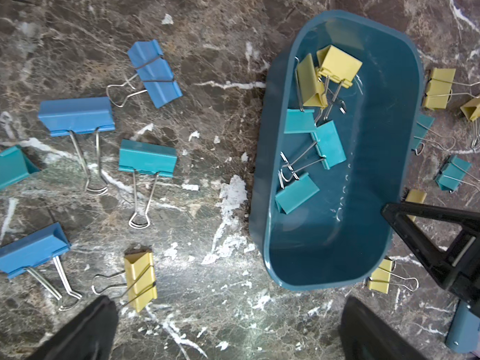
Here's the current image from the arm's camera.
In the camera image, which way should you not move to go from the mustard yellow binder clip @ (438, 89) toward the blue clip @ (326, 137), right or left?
Right.
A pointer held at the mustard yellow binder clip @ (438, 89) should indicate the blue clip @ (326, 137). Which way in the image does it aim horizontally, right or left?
Left.
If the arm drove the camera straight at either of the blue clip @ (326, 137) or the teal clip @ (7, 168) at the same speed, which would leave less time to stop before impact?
The teal clip.
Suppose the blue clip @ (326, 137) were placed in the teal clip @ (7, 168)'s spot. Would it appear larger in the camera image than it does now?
Yes.
